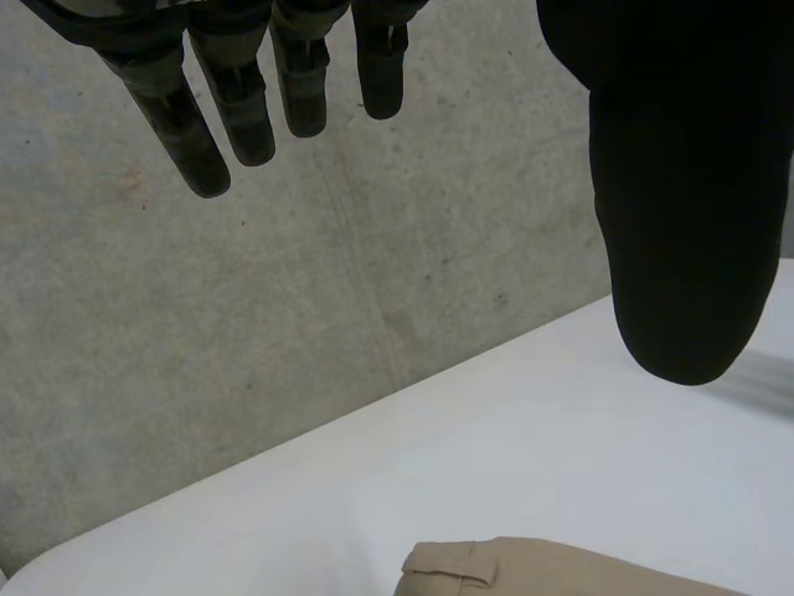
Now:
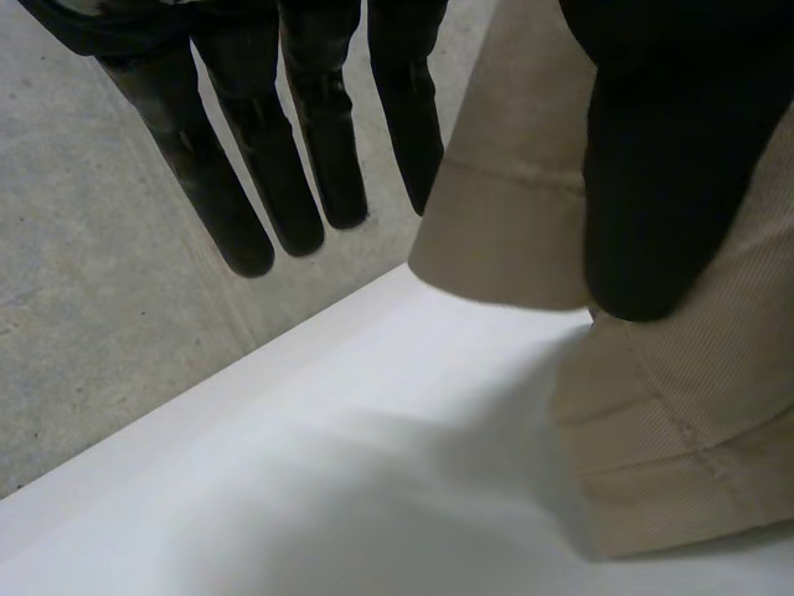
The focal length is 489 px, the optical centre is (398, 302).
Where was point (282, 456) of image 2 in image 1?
[407, 505]
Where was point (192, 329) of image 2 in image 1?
[364, 371]
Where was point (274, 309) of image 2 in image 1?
[418, 363]
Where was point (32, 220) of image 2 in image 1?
[285, 299]
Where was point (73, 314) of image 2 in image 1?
[298, 357]
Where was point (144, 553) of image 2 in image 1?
[339, 538]
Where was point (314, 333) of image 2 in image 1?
[441, 393]
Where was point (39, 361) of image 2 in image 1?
[278, 383]
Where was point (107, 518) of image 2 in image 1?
[317, 505]
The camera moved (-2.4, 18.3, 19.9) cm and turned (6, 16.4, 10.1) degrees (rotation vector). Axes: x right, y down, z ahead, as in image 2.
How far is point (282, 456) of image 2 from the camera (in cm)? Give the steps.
In image 1: (407, 505)
Lens distortion: small
Corrected for the turn = (407, 505) rotated by (-6, -16.4, -10.1) degrees = (305, 582)
Parallax in y = 582 - 456 = 126 px
Pixels from centre = 582 - 302 = 280 px
Depth = (focal length * move down - pixels from centre * move ahead) / parallax = (489 * 18.3 - 280 * 19.9) / 126 = (8948.7 - 5572) / 126 = 3376.7 / 126 = 26.8 cm
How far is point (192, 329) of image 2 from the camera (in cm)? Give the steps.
In image 1: (364, 371)
Lens distortion: small
Corrected for the turn = (364, 371) rotated by (-6, -16.4, -10.1) degrees = (234, 449)
Parallax in y = 449 - 329 = 120 px
Pixels from centre = 449 - 302 = 147 px
Depth = (focal length * move down - pixels from centre * move ahead) / parallax = (489 * 18.3 - 147 * 19.9) / 120 = (8948.7 - 2925.3) / 120 = 6023.4 / 120 = 50.2 cm
